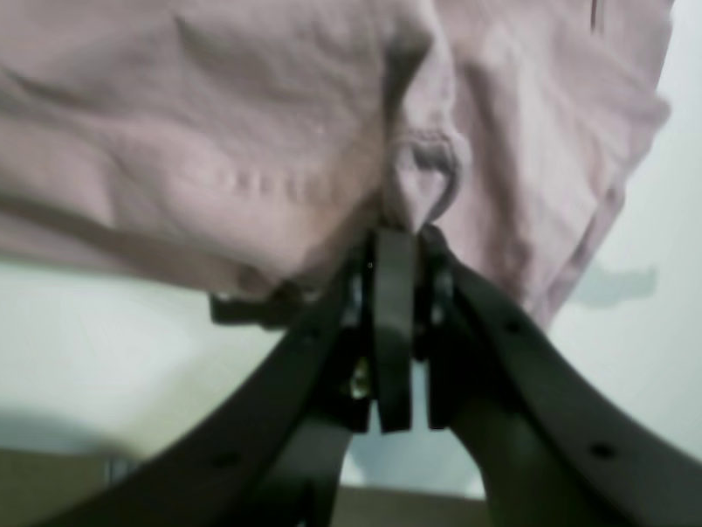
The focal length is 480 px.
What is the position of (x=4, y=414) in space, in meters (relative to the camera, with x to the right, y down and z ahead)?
(-0.122, 0.054, 0.184)

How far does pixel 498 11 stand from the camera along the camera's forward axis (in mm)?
156

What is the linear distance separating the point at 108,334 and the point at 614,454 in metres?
0.178

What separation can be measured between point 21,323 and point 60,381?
0.079 feet

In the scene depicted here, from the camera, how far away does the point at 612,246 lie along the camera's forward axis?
194mm

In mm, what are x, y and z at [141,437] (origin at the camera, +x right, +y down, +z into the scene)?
(-78, 66, 189)

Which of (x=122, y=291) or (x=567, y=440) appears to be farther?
(x=122, y=291)

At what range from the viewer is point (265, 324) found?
18.7 centimetres

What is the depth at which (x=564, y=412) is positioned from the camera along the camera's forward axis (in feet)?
0.193

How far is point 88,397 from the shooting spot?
18.6 cm

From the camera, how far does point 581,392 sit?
63 mm

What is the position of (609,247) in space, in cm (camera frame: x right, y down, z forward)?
(11.2, -0.7, 19.4)

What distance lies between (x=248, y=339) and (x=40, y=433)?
0.264 feet

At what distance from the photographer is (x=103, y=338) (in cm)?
18.5

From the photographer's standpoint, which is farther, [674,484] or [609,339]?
[609,339]

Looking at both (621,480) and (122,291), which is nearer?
(621,480)

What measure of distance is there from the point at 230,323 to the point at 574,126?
0.472ft

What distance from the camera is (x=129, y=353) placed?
0.186m

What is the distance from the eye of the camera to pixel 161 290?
185 mm

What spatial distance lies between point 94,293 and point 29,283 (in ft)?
0.068

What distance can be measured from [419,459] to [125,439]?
4.51 inches
